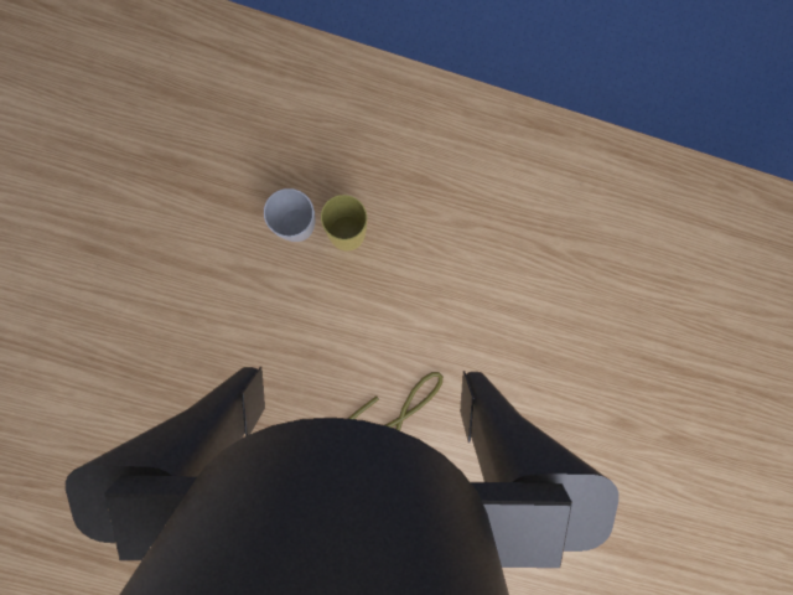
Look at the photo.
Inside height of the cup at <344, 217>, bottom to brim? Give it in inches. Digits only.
3.1
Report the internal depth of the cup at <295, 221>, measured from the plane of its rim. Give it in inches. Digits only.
2.3
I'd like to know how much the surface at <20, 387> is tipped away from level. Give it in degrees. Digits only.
0
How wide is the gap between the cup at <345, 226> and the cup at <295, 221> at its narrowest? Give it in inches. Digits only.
0.4
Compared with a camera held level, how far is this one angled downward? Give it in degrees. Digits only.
84
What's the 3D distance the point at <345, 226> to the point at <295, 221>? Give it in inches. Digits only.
2.6
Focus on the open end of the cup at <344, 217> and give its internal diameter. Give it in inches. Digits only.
2.0
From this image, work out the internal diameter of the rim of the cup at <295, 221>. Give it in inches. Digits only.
2.1
